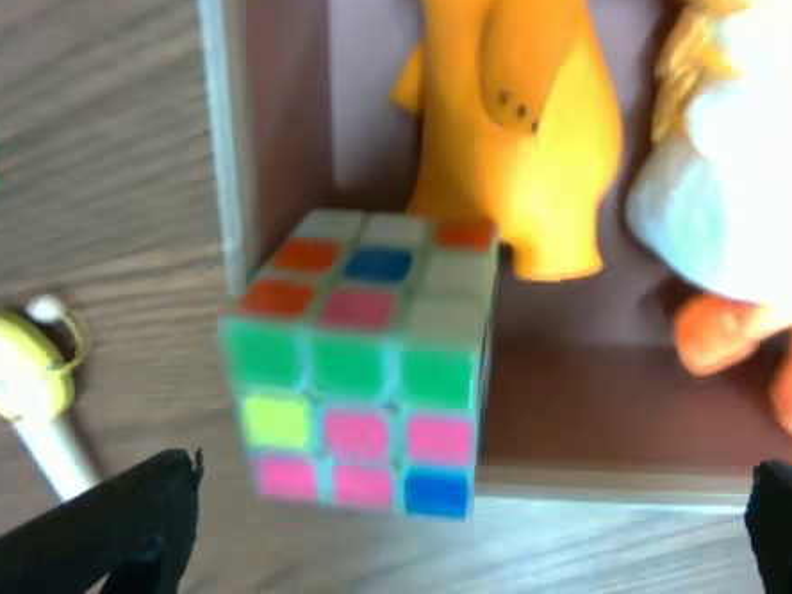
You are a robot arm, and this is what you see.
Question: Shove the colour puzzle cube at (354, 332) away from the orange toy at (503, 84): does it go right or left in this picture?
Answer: left

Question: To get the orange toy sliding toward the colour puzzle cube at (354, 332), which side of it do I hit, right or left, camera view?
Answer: right

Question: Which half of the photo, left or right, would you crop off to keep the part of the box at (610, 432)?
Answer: left

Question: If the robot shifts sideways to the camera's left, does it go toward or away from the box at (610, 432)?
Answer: away from

